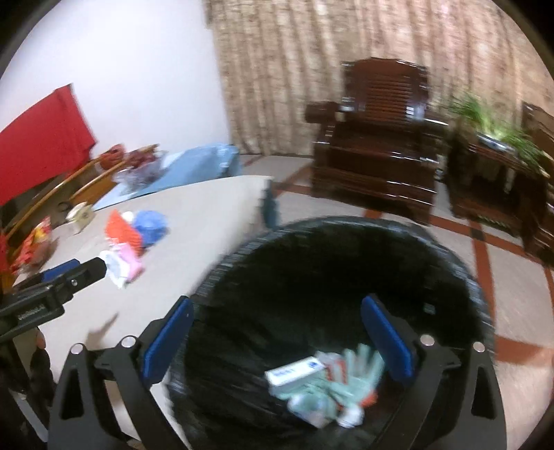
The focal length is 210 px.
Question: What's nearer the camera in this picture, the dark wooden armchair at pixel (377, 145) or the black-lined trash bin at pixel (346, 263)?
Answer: The black-lined trash bin

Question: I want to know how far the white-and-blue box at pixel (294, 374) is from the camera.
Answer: 30.6 cm

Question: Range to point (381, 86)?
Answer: 116.6 cm

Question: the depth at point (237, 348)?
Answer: 25.4 cm

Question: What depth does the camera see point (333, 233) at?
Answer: 27.9 cm

